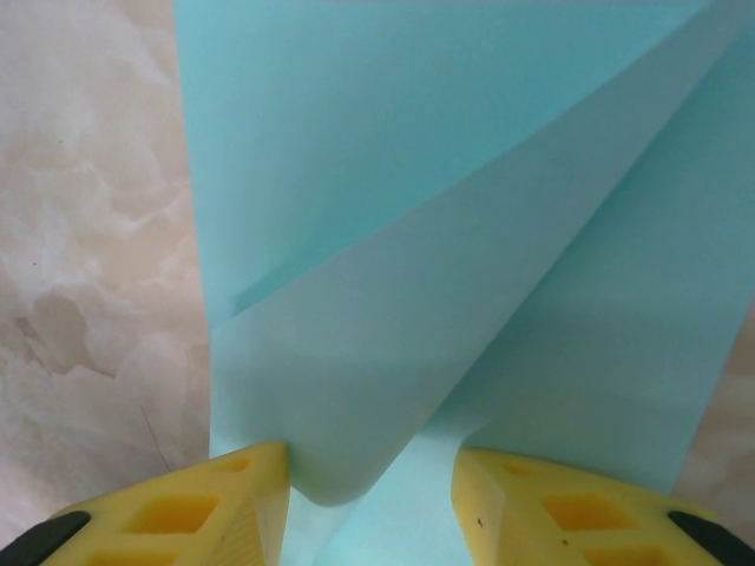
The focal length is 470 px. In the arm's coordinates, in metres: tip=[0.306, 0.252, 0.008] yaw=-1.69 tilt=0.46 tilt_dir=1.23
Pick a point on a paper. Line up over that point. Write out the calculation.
Paper: at (444, 142)
Where the gripper would land: (384, 458)
Error right in the picture ≈ 0.010 m
Error up in the picture ≈ 0.062 m
Picture right, in the arm's axes = (cos(yaw), sin(yaw)) = (cos(-1.69), sin(-1.69)) = (-0.119, -0.993)
Picture up, in the arm's axes = (-sin(yaw), cos(yaw)) = (0.993, -0.119)
Move = error right * picture right + error up * picture up = 0.010 * (-0.119, -0.993) + 0.062 * (0.993, -0.119) = (0.060, -0.017) m
Target = tip + move = (0.306, 0.252) + (0.060, -0.017) = (0.366, 0.235) m
Length of the move = sqrt(0.060^2 + (-0.017)^2) = 0.062 m
Lined up before moving (within 0.02 m)? 0.062 >= 0.02, so no
